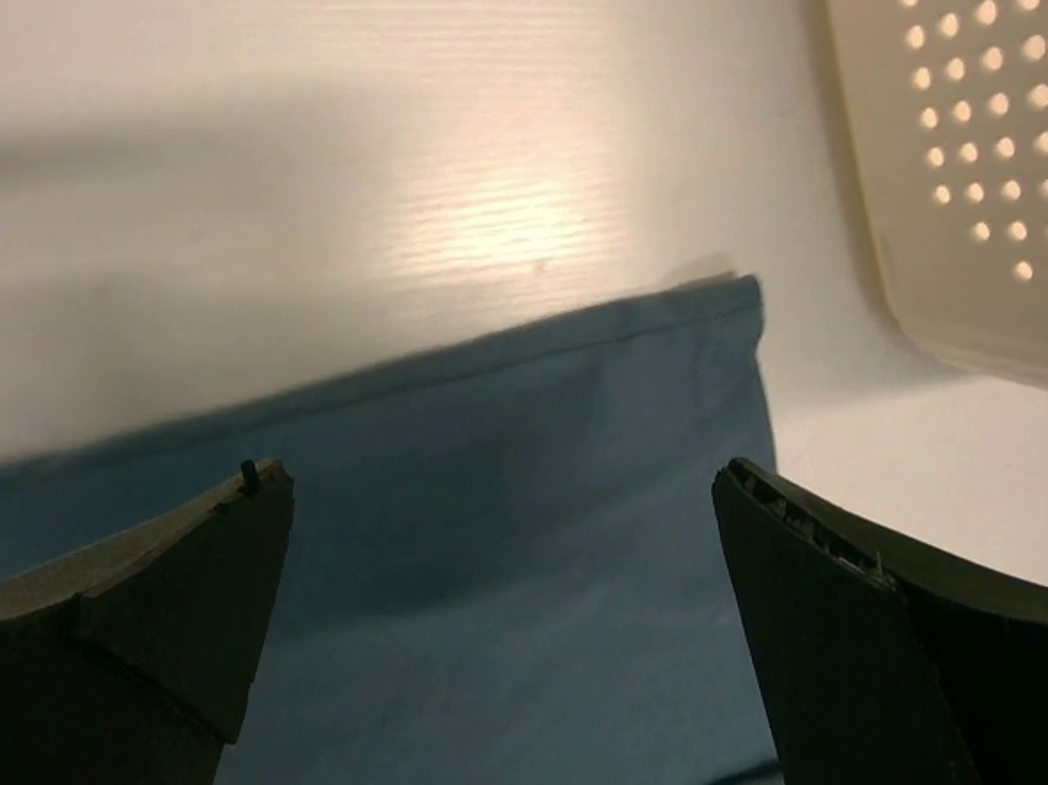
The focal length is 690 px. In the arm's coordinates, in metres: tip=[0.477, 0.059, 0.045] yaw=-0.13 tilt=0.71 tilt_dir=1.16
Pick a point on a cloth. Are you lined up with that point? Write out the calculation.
Cloth: pixel (508, 608)
Spot straight below the gripper: (455, 413)
Gap right in the image: about 0.016 m
Gap up in the image: about -0.064 m
Image right, in the arm's axes = (cos(yaw), sin(yaw)) = (cos(-0.13), sin(-0.13)) = (0.992, -0.130)
Image up, in the arm's axes = (-sin(yaw), cos(yaw)) = (0.130, 0.992)
Move = gap right * image right + gap up * image up = 0.016 * (0.992, -0.130) + (-0.064) * (0.130, 0.992) = (0.008, -0.066) m
New position = tip + move = (0.477, 0.059) + (0.008, -0.066) = (0.485, -0.007) m
Distance to move = sqrt(0.008^2 + (-0.066)^2) = 0.066 m
Lined up (within 0.02 m)? 0.066 >= 0.02, so no
